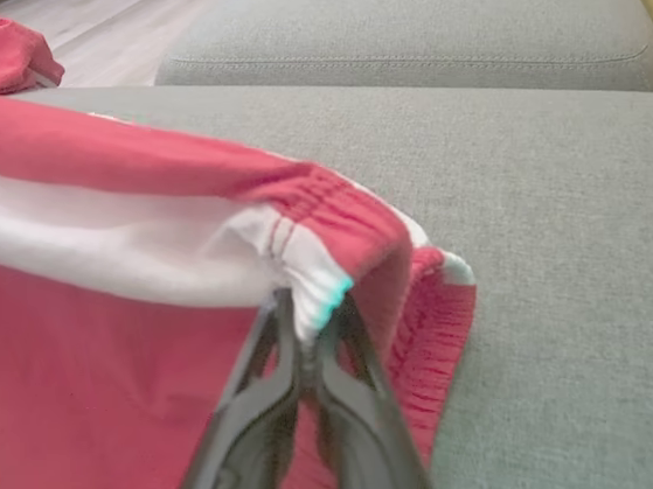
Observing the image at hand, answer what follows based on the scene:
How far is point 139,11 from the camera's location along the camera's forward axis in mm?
2204

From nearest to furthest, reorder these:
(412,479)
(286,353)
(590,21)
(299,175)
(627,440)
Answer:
(412,479) → (286,353) → (299,175) → (627,440) → (590,21)

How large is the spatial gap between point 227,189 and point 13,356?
97mm

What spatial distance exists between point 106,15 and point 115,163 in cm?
238.8

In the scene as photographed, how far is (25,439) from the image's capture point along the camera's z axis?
16.0 cm

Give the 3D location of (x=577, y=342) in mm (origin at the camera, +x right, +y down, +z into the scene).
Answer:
(87, 34, 201)

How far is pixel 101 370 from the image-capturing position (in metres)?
0.152

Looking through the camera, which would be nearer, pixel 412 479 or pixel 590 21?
pixel 412 479

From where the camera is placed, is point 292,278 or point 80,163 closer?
point 292,278

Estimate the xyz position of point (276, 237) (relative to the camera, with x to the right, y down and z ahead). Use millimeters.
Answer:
(-9, -1, 101)

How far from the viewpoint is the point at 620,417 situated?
0.178m

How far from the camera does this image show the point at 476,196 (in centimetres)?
27.3

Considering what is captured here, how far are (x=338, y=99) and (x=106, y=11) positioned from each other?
87.12 inches

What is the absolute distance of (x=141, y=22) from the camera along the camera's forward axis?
2.061 meters

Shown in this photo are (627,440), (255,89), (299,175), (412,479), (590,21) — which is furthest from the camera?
(590,21)

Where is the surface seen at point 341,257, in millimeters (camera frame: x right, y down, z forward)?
(2, 2, 95)

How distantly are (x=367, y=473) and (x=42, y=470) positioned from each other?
0.435 feet

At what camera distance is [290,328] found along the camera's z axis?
91 millimetres

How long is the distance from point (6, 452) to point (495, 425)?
0.147 meters

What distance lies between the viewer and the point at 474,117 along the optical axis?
1.167ft

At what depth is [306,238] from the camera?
0.098 meters

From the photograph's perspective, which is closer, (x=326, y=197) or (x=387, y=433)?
(x=387, y=433)
